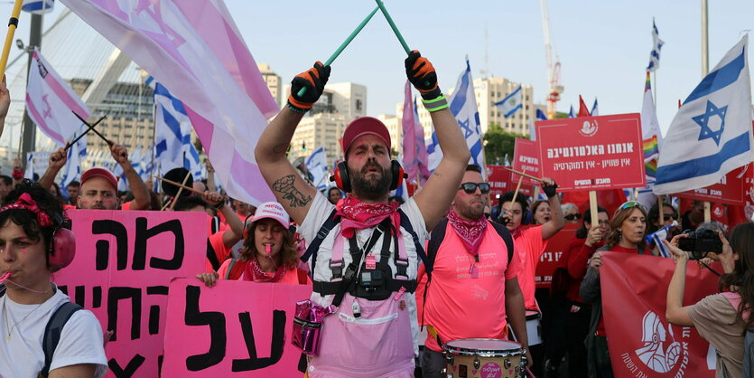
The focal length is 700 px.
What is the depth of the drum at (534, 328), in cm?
594.9
